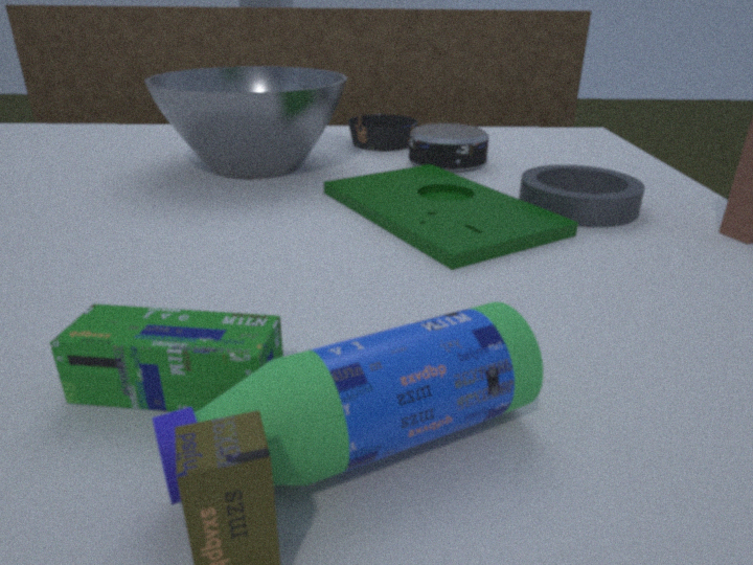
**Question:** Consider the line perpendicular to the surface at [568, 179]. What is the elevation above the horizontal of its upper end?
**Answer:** 0 deg

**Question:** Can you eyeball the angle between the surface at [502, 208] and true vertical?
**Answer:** 90 deg

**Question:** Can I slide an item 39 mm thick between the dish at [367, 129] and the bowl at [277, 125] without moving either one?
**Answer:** yes

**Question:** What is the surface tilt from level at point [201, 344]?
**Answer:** 0 deg

